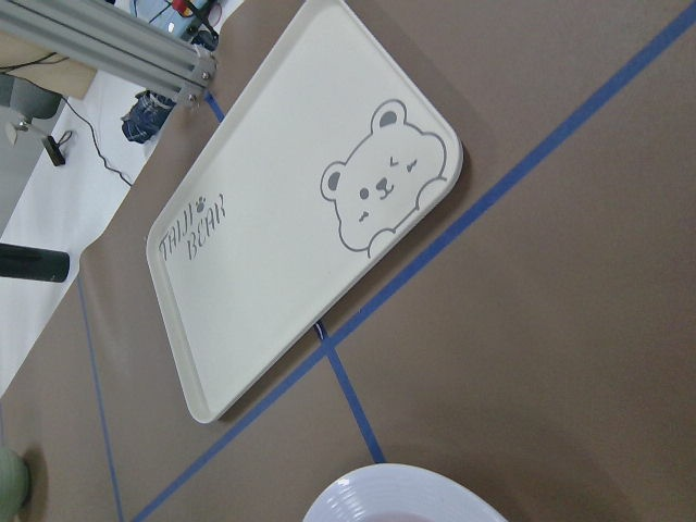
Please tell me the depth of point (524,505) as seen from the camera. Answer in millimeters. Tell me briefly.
Close to 295 millimeters.
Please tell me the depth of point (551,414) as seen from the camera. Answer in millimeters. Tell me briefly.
Close to 292 millimeters.
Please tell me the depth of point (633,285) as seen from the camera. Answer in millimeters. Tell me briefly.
Close to 273 millimeters.
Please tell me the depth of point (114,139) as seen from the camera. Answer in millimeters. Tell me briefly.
Close to 1039 millimeters.
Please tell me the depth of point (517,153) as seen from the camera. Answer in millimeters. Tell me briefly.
Close to 329 millimeters.
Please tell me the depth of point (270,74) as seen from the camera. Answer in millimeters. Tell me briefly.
Close to 518 millimeters.
